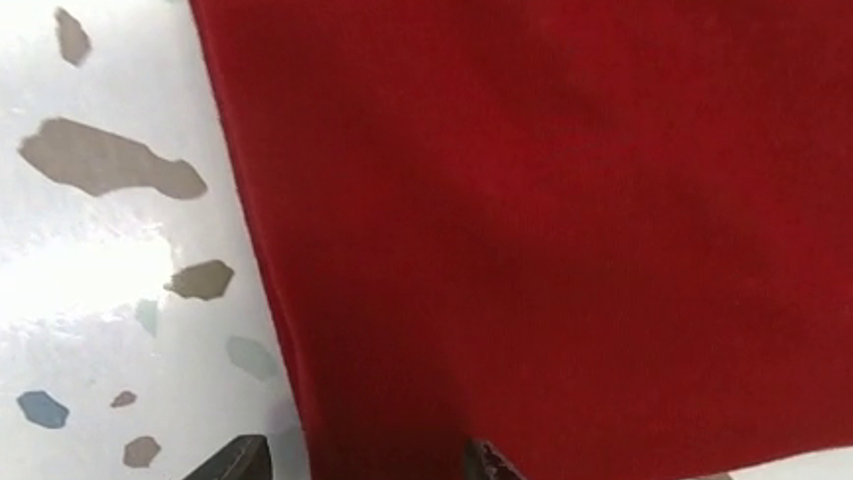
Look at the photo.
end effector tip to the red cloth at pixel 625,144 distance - 8 cm.
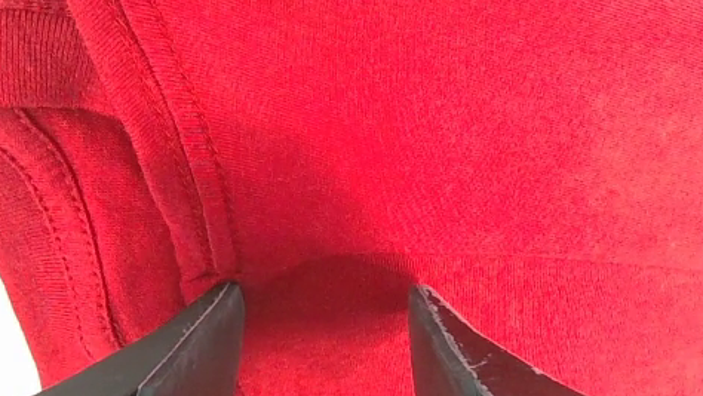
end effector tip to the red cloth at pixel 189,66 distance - 7 cm.
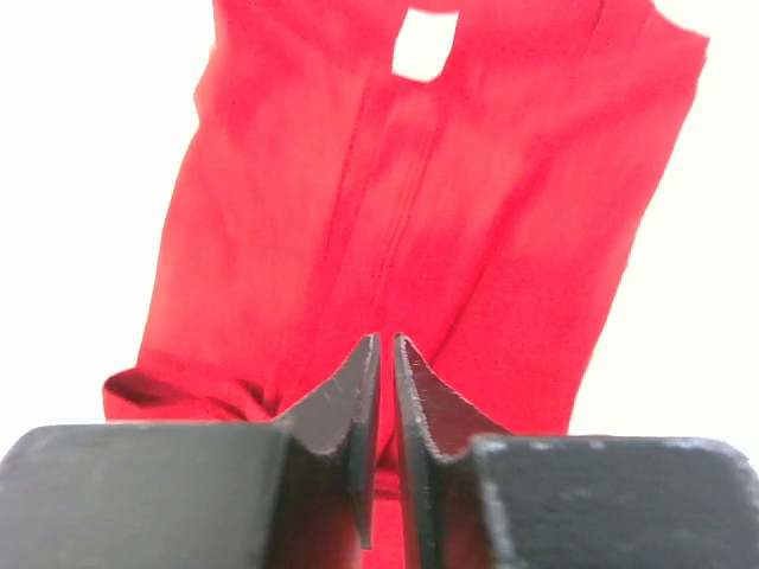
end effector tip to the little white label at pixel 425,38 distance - 17 cm.
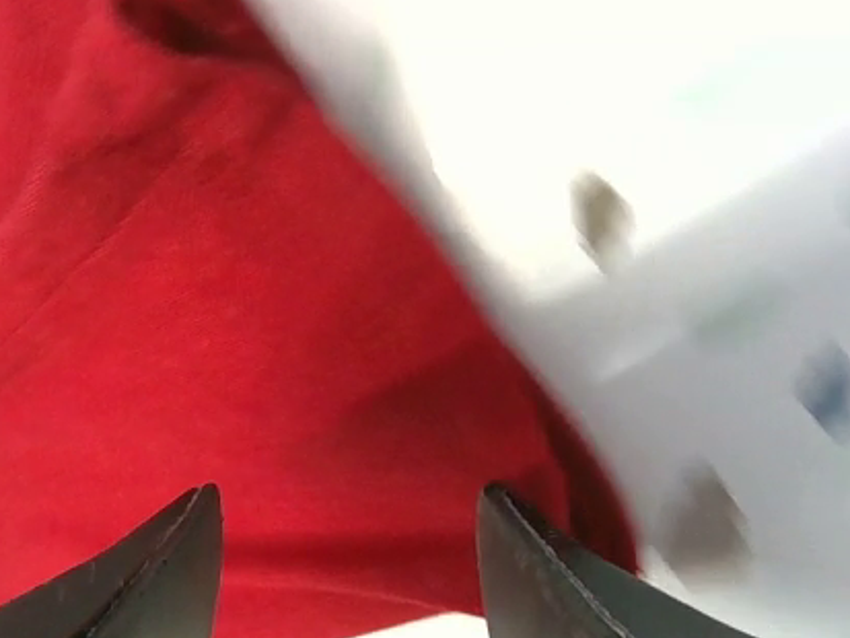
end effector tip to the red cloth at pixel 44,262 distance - 9 cm.
